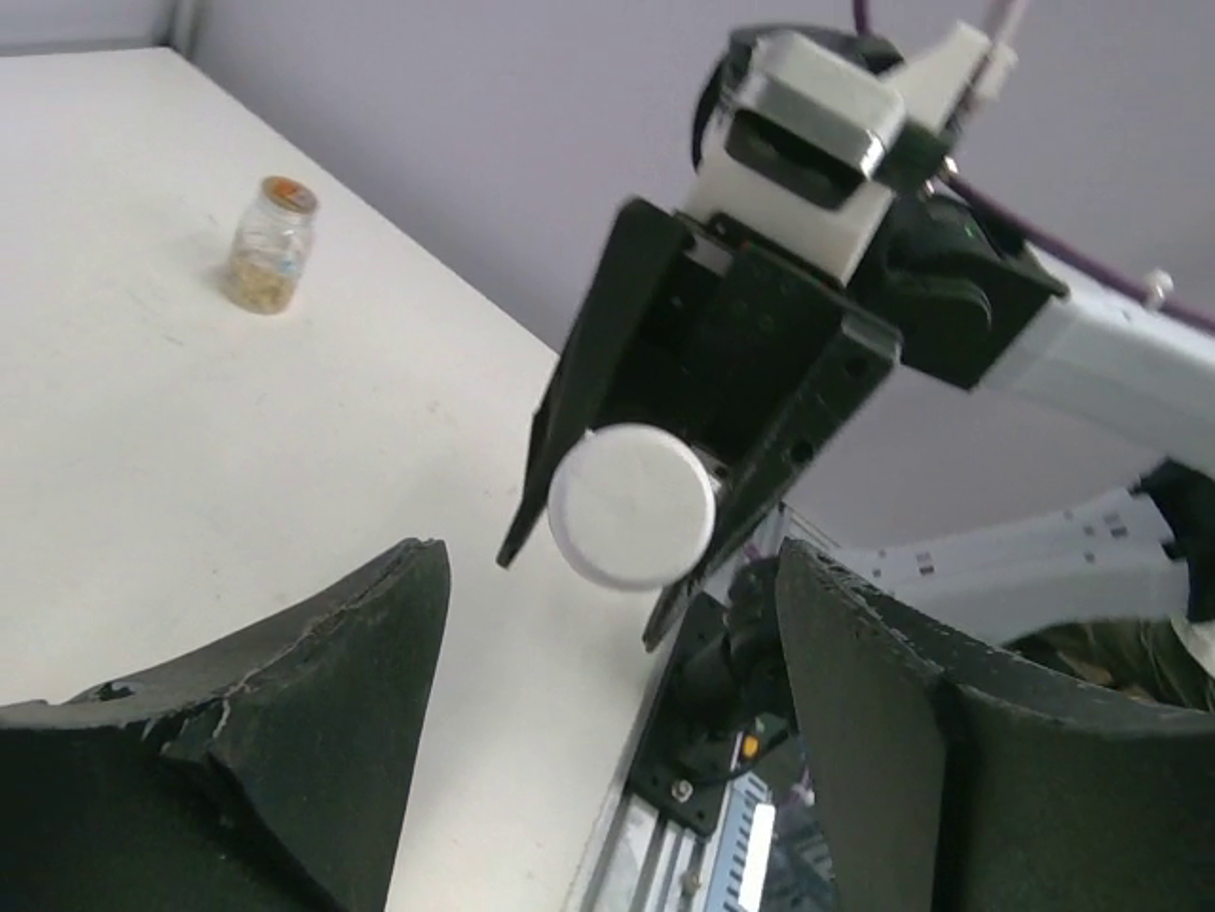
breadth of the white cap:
44 mm
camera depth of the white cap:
199 mm
